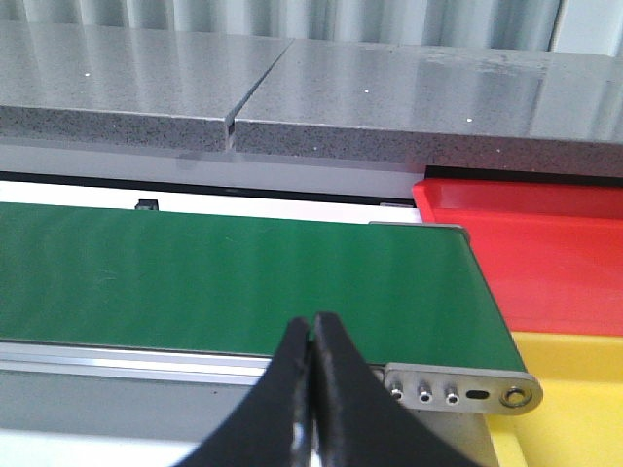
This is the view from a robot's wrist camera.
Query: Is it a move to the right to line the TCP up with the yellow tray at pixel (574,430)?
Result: Yes.
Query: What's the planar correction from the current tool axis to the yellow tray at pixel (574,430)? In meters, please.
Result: 0.162 meters right, 0.156 meters down.
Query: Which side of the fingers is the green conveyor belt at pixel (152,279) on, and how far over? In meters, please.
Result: 0.103 meters left.
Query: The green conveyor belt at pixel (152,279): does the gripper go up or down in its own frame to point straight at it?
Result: Down.
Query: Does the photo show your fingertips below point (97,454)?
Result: No.
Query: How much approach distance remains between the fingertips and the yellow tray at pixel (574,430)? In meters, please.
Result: About 0.140 meters.
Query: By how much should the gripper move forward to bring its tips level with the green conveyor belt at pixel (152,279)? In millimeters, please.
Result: About 175 millimeters.
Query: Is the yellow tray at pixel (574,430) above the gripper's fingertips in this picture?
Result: No.
